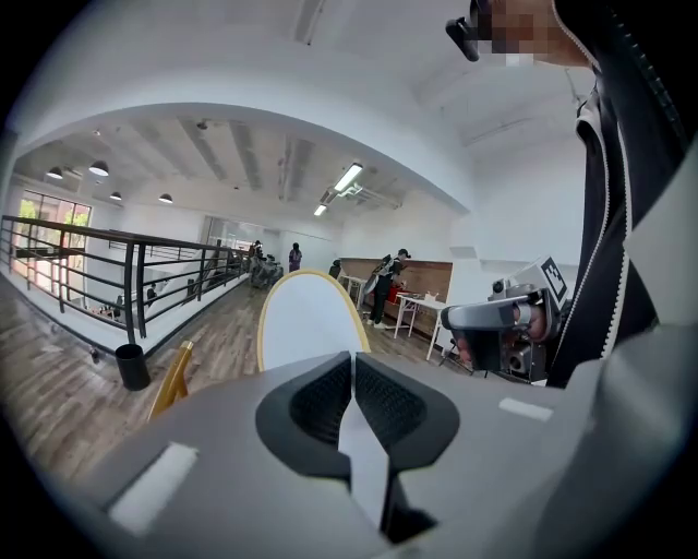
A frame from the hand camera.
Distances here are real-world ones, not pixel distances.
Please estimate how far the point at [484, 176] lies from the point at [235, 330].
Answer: 413cm.
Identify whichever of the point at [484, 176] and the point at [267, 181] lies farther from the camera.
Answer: The point at [267, 181].
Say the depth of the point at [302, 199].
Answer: 580cm.
